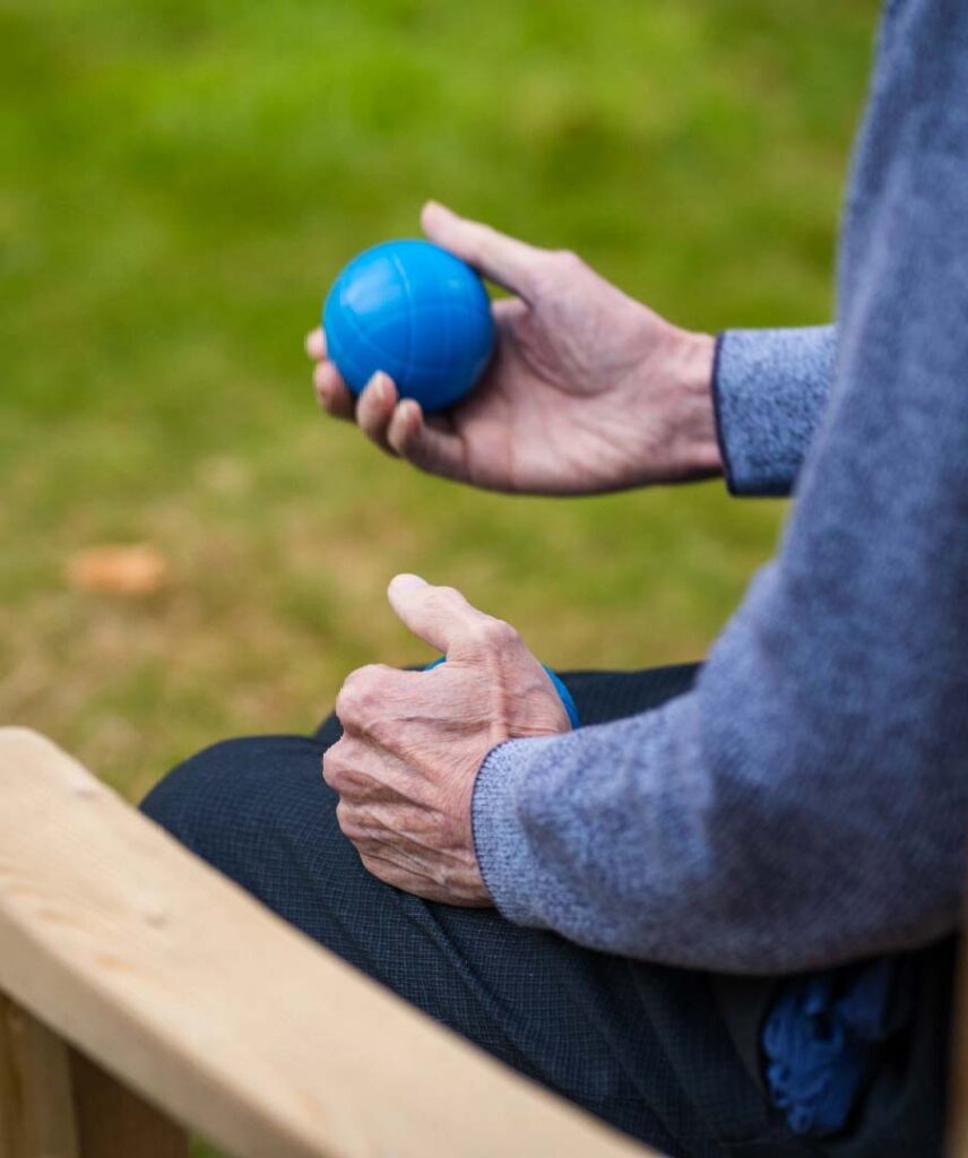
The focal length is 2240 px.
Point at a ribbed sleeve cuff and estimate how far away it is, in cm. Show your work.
Position in the image: (506, 831)
Edge pixels: (501, 743), (518, 924)
Apparent span = sqrt((518 - 501)**2 + (924 - 743)**2) = 182 px
Real span ~ 7.8 cm
Distance = focal length * real span / apparent span = 2240 * 7.8 / 182 = 96.0 cm
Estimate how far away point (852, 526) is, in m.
0.827
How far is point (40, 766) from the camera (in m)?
0.876
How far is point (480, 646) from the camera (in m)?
1.033
